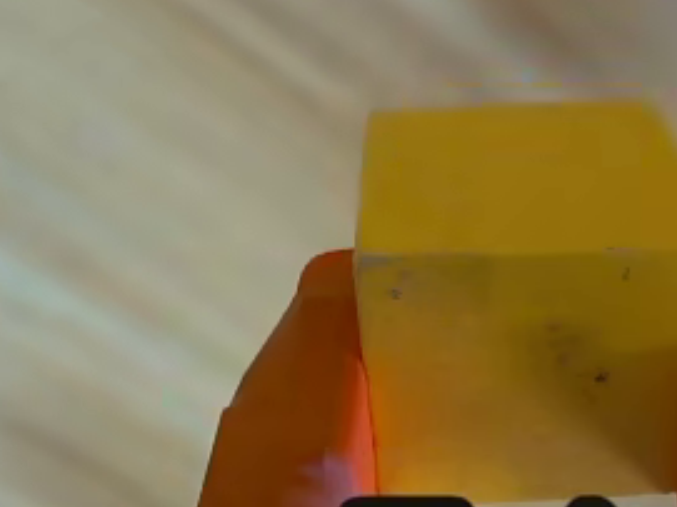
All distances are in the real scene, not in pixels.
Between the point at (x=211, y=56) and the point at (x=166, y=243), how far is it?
Approximately 0.055 metres.
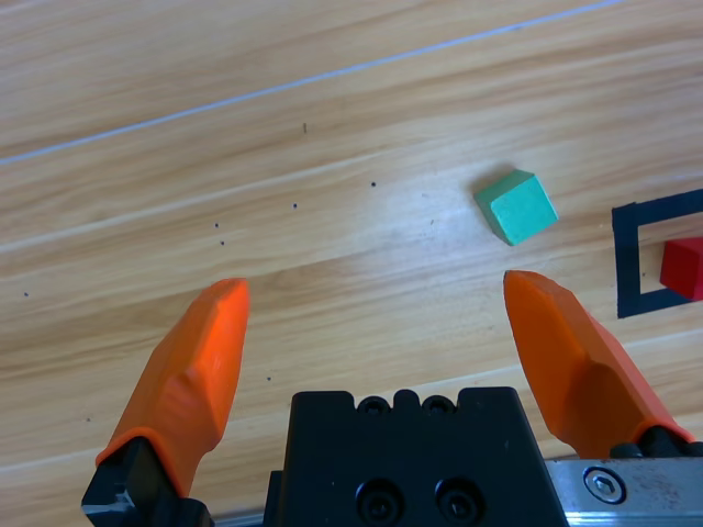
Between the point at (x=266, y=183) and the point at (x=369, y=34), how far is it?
Approximately 0.140 metres.
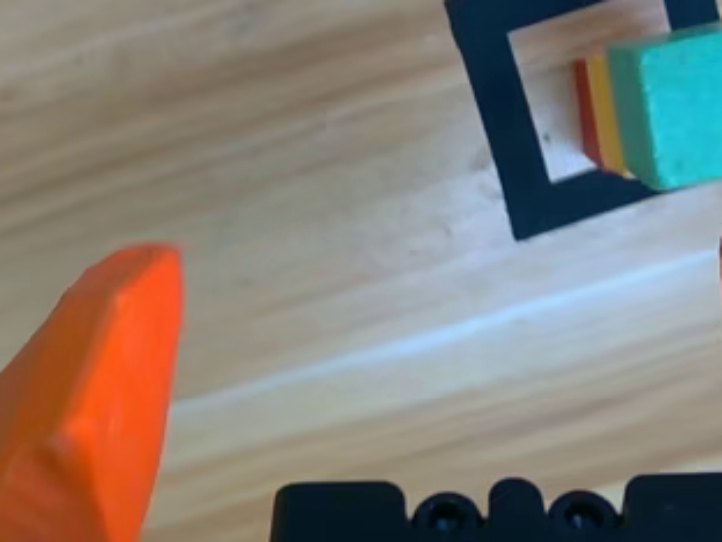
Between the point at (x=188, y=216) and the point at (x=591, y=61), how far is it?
Approximately 0.174 metres.
